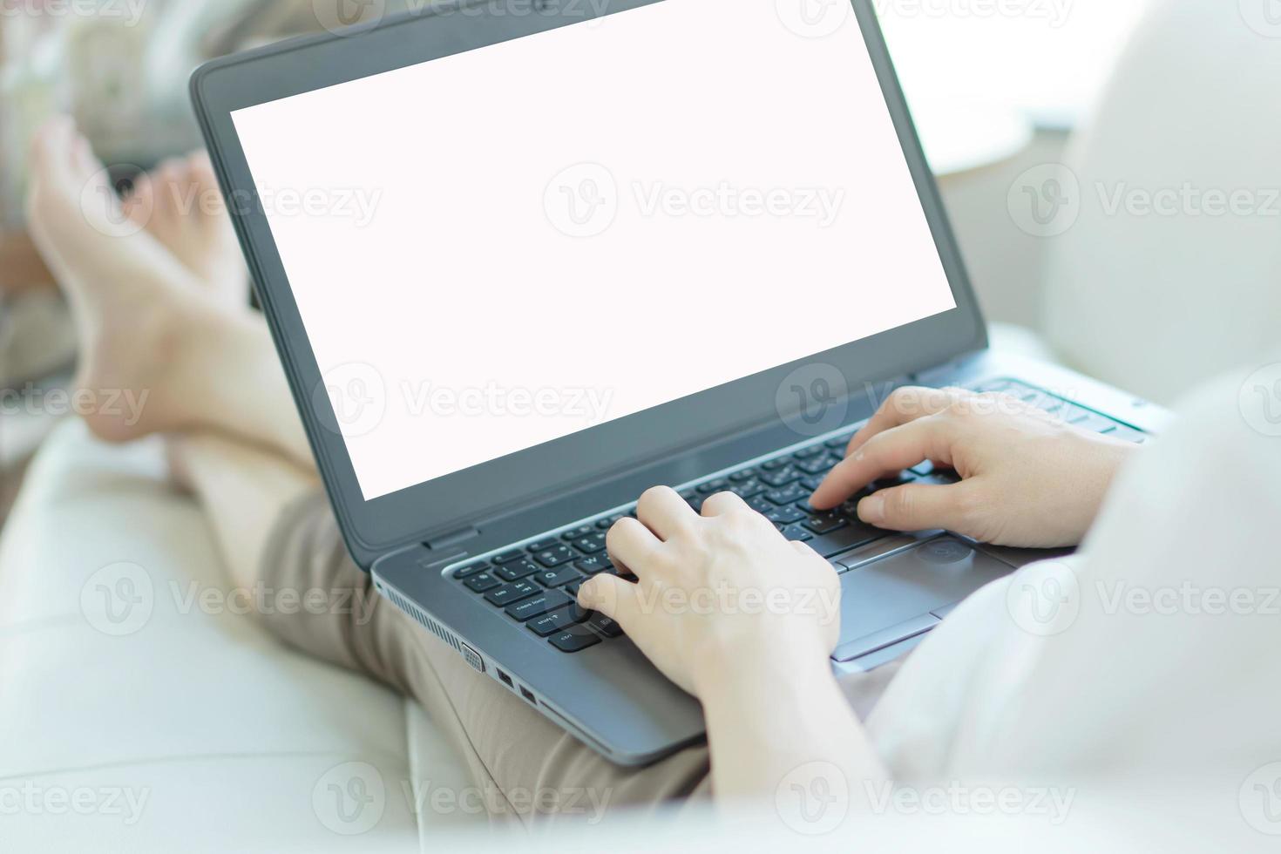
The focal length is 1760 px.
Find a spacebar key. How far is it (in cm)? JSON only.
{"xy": [845, 539], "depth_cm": 86.3}
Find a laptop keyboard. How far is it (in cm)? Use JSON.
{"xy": [761, 488], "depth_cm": 91.9}
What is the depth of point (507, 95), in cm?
92.2
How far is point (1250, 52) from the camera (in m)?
1.057
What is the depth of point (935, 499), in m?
0.839
